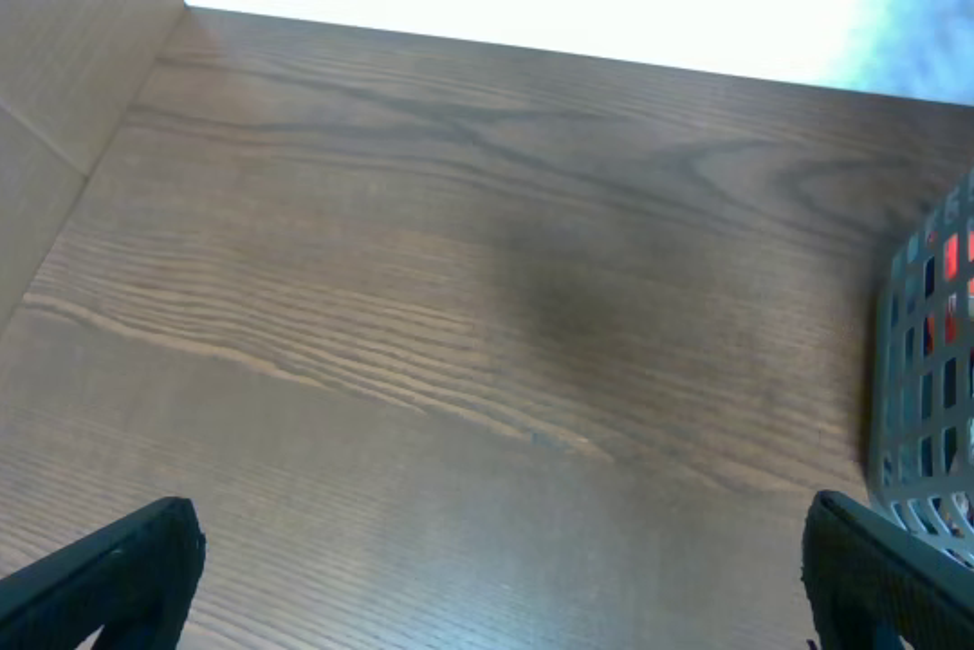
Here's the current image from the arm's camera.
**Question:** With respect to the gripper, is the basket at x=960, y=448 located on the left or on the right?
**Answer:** Right.

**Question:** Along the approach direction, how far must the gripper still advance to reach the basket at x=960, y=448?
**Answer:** 14.3 cm.

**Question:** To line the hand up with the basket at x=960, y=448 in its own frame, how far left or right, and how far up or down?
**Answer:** Right 22.2 cm, down 9.5 cm.

